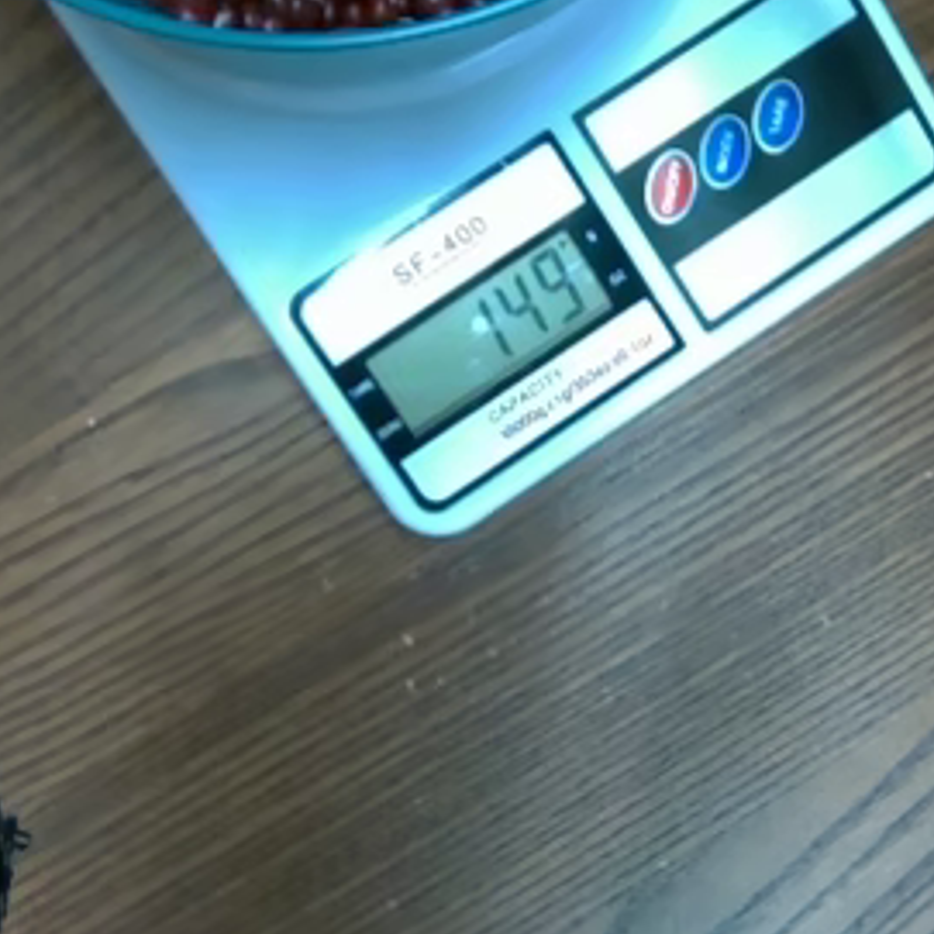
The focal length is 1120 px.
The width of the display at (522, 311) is 20mm.
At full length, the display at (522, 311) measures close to 52mm.
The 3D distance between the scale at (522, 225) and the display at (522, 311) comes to 19mm.
